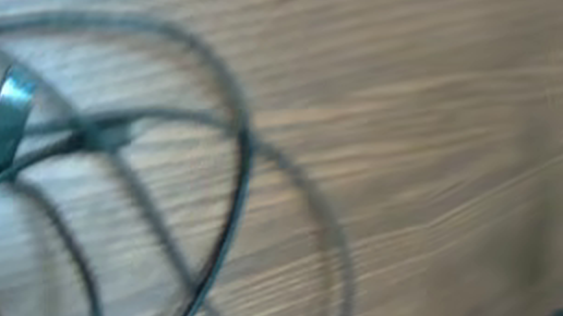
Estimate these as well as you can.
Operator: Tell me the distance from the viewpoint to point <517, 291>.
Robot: about 0.440 m
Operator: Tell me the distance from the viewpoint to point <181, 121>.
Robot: about 0.302 m
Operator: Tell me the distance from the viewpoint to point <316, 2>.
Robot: about 0.348 m
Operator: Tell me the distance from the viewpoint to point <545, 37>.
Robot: about 0.464 m
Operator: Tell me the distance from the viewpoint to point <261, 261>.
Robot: about 0.323 m
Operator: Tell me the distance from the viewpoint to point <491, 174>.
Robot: about 0.426 m
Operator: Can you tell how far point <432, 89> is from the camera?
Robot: about 0.396 m
